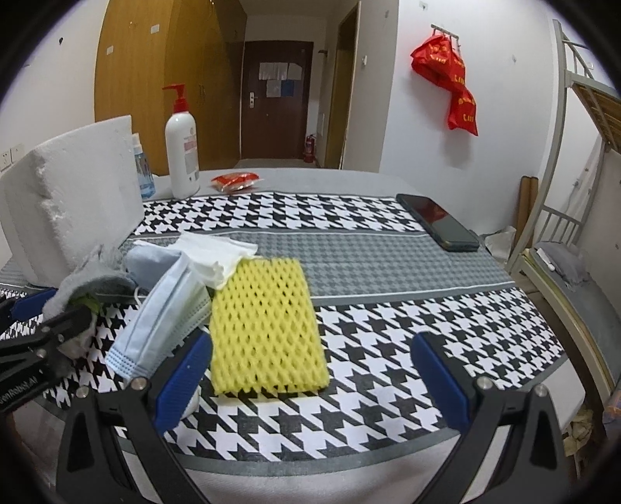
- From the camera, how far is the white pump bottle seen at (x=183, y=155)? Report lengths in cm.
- approximately 30.4 cm
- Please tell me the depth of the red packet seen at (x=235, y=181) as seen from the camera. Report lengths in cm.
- approximately 35.4 cm
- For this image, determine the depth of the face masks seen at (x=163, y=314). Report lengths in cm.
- approximately 12.0 cm
